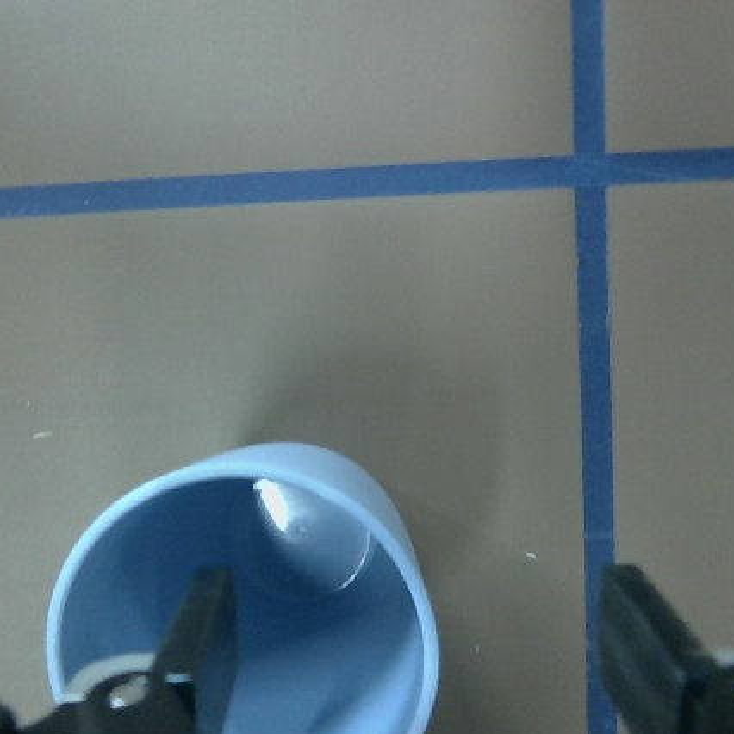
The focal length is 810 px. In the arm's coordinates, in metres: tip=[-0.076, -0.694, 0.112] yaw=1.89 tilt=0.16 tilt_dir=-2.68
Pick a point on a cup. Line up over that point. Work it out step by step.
Cup: pixel (350, 688)
Spot straight below the gripper: (416, 601)
Offset right in the image ≈ -0.016 m
Offset up in the image ≈ -0.034 m
Image right, in the arm's axes = (cos(yaw), sin(yaw)) = (cos(1.89), sin(1.89)) = (-0.314, 0.949)
Image up, in the arm's axes = (-sin(yaw), cos(yaw)) = (-0.949, -0.314)
Move = offset right × image right + offset up × image up = -0.016 × (-0.314, 0.949) + (-0.034) × (-0.949, -0.314) = (0.037, -0.005) m
New position = tip + move = (-0.076, -0.694) + (0.037, -0.005) = (-0.039, -0.699) m
Length of the move = √(0.037² + (-0.005)²) = 0.037 m
Lined up to begin with (within 0.02 m)? 0.037 ≥ 0.02, so no
